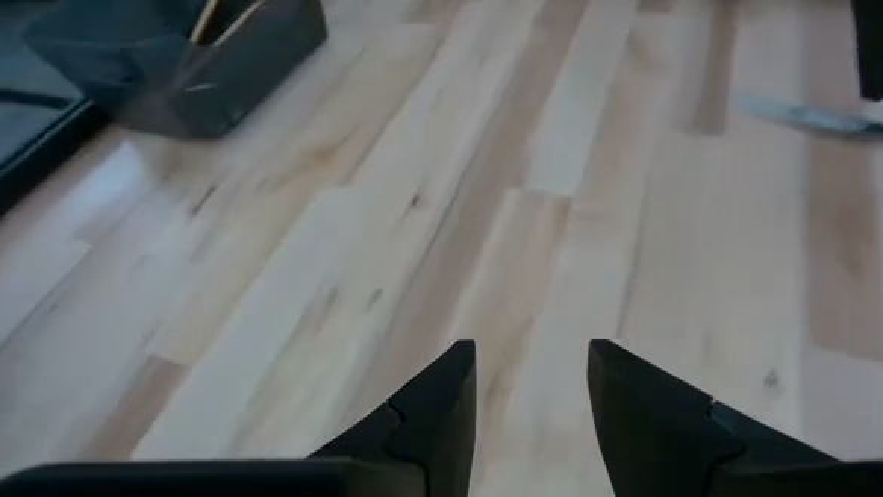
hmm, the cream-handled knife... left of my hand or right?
right

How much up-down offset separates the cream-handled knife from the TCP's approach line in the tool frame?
4 centimeters up

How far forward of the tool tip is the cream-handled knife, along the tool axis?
approximately 25 centimeters

